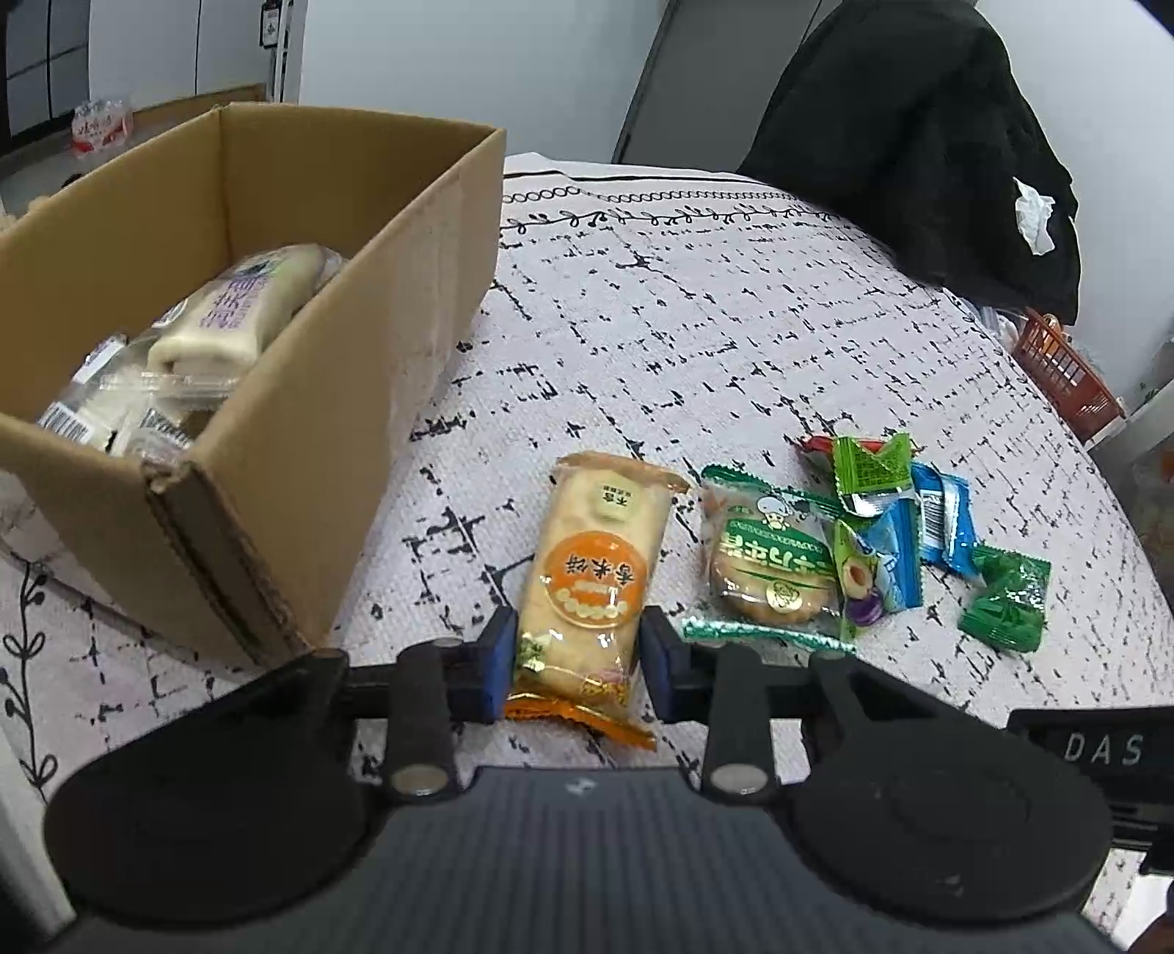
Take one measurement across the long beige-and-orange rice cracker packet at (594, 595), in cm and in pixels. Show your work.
True size ≈ 3.3 cm
Endpoints: (523, 586), (645, 603)
Size in the image = sqrt((645 - 523)^2 + (603 - 586)^2) = 123 px
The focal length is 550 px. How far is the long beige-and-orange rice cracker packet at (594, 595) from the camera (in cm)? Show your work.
Depth = focal length * true size / size in the image = 550 * 3.3 / 123 = 14.8 cm
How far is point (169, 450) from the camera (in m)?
0.13
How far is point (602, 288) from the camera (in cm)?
29.1
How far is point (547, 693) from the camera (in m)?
0.13
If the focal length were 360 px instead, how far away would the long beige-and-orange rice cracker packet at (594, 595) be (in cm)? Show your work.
Depth = focal length * true size / size in the image = 360 * 3.3 / 123 = 9.7 cm
